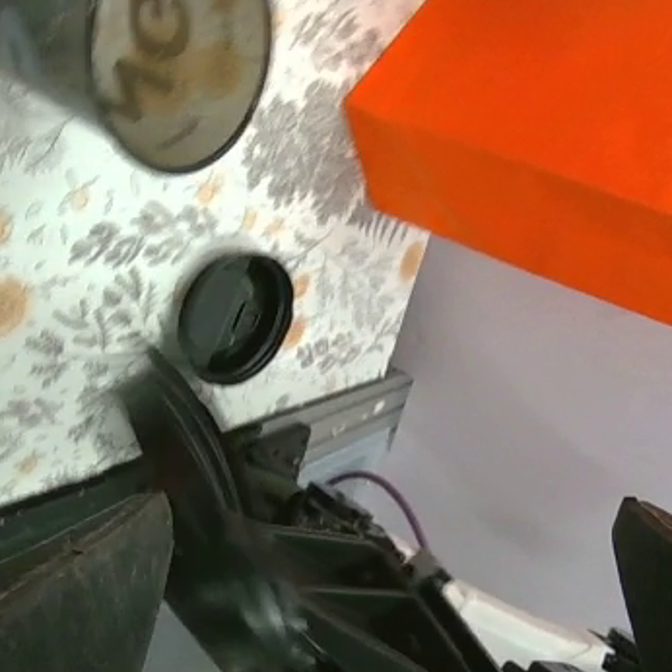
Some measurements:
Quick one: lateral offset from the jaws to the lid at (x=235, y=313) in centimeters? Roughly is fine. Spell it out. Eleven centimetres to the left
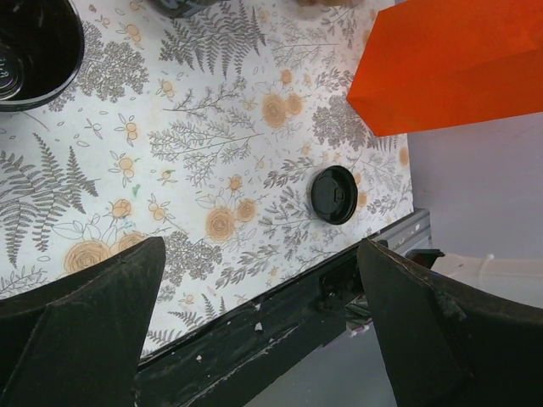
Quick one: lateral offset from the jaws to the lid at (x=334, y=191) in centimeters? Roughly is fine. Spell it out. Eleven centimetres to the right
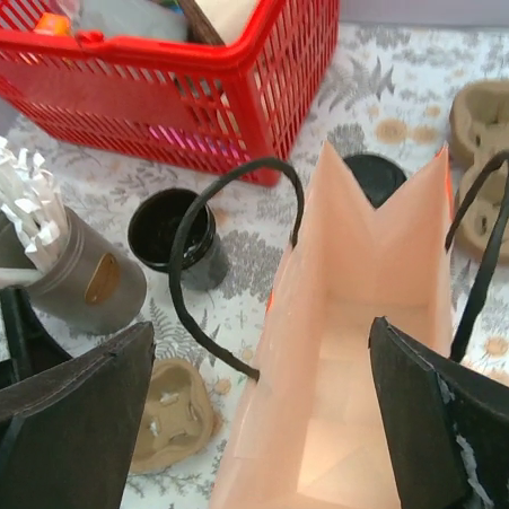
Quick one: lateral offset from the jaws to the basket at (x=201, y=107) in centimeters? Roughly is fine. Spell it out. Six centimetres to the left
